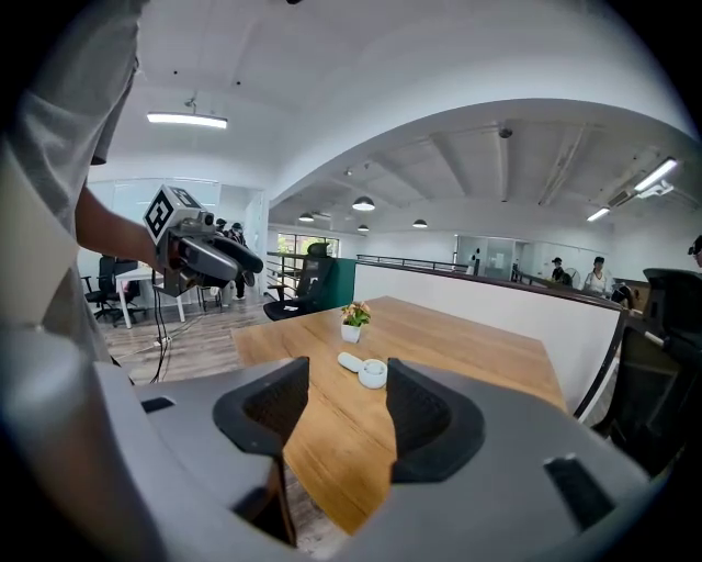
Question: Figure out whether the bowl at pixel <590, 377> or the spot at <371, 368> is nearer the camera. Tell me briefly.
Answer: The camera can't see the bowl from here.

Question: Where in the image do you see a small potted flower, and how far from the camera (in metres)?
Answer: <351, 319>, 0.541 m

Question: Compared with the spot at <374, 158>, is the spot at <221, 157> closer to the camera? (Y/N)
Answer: Y

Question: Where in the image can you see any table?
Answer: <483, 343>

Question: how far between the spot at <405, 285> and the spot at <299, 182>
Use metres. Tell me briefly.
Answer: The distance of the spot at <405, 285> from the spot at <299, 182> is about 2.350 m.

